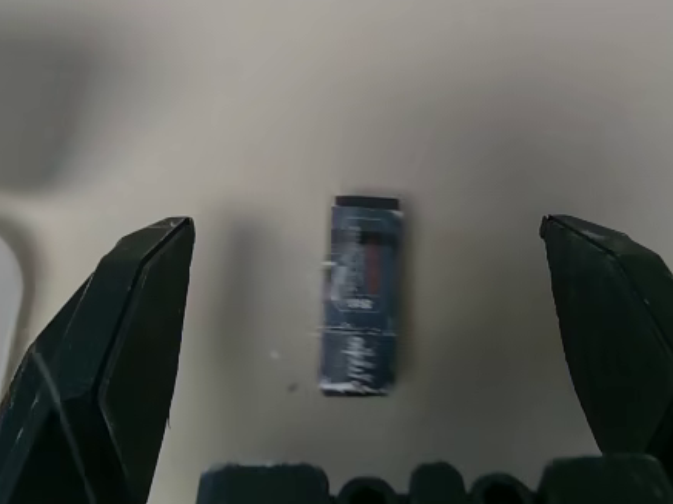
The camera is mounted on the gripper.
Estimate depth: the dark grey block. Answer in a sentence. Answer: The depth is 5.0 inches.
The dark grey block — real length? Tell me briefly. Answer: Estimated 1.6 inches.
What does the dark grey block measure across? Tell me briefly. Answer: Best guess: 0.7 inches.
